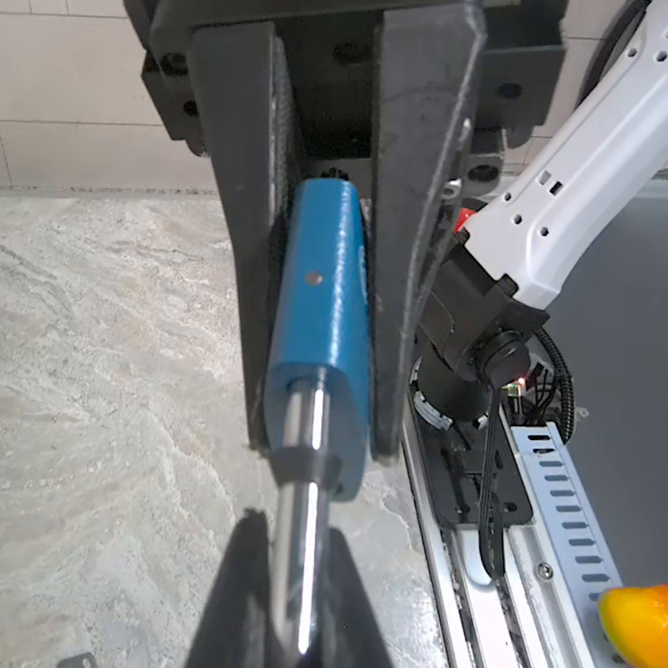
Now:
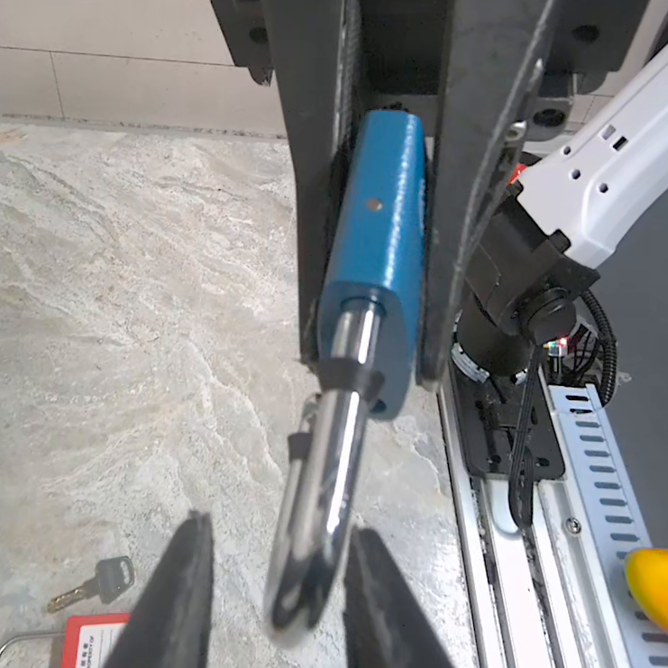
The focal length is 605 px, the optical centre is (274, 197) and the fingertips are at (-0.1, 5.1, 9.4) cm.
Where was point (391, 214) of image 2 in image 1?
[332, 286]
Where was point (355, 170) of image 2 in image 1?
[293, 242]
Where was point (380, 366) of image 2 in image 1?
[335, 449]
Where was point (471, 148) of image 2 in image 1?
[408, 210]
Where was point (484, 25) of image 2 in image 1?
[410, 90]
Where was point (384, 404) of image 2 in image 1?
[343, 487]
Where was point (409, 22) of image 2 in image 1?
[339, 89]
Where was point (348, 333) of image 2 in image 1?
[299, 416]
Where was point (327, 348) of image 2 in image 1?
[278, 434]
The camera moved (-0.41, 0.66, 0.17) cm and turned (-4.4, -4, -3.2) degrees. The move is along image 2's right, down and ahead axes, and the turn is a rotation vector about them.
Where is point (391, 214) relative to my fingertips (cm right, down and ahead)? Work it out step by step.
Match in image 1: (332, 286)
Lens distortion: small, but non-square pixels can throw off triangulation
Estimated depth ≈ 10.8 cm
Right of the camera = (x − centre x) × depth / focal length = (391 − 274) × 10.8 / 605 = 2.1 cm
Down from the camera = (y − centre y) × depth / focal length = (214 − 197) × 10.8 / 605 = 0.3 cm
Offset = (right, down, depth) − fingertips = (2.1, 0.3, 10.8) − (-0.1, 5.1, 9.4) = (2.2, -4.8, 1.4) cm
Between the fingers? no
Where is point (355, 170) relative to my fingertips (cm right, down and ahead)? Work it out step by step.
Match in image 1: (293, 242)
Lens distortion: small, but non-square pixels can throw off triangulation
Estimated depth ≈ 11.8 cm
Right of the camera = (x − centre x) × depth / focal length = (355 − 274) × 11.8 / 605 = 1.6 cm
Down from the camera = (y − centre y) × depth / focal length = (170 − 197) × 11.8 / 605 = -0.5 cm
Offset = (right, down, depth) − fingertips = (1.6, -0.5, 11.8) − (-0.1, 5.1, 9.4) = (1.7, -5.6, 2.4) cm
Between the fingers? no
